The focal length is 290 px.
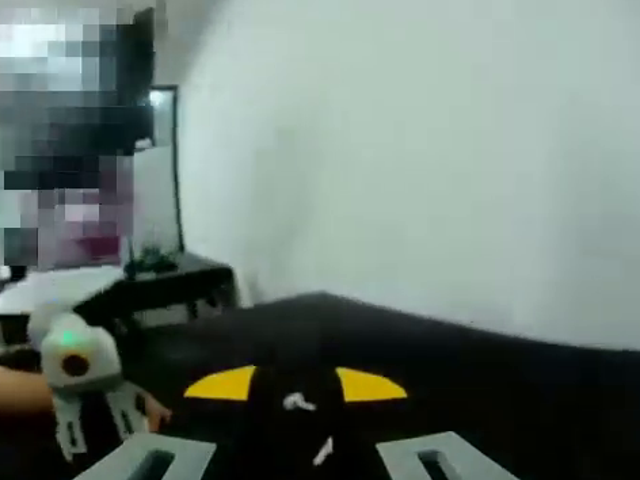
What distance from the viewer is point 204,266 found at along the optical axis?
128.6 cm

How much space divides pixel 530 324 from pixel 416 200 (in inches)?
11.23

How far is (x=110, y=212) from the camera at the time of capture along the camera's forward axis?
0.520 meters

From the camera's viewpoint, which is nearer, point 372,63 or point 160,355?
point 160,355

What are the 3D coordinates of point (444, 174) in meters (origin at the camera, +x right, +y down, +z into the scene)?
(0.202, -0.105, 0.425)

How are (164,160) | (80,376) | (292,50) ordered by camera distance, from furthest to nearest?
(164,160), (292,50), (80,376)

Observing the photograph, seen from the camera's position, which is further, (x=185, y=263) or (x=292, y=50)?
(x=185, y=263)

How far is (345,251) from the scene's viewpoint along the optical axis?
65.4 cm

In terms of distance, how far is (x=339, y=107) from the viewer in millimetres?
593

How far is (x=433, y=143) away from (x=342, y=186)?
24.6cm

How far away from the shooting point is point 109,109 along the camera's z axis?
0.435 m

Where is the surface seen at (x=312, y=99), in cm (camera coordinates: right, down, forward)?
(-1.4, -35.3, 66.2)

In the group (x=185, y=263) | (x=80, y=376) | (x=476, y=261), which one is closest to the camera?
(x=80, y=376)

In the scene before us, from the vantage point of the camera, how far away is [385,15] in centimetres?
43.3

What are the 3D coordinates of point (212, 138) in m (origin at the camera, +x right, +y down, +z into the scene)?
(-0.531, -0.507, 1.298)

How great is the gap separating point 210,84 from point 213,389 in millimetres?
1520

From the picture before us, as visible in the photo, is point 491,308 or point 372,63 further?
point 372,63

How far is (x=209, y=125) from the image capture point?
4.321 feet

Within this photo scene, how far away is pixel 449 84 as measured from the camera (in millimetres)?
379

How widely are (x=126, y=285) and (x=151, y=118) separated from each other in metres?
0.823

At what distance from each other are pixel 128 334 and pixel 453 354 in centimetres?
58.7

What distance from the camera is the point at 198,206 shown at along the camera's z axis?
1.638 metres

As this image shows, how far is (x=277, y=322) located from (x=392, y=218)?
11.57 inches
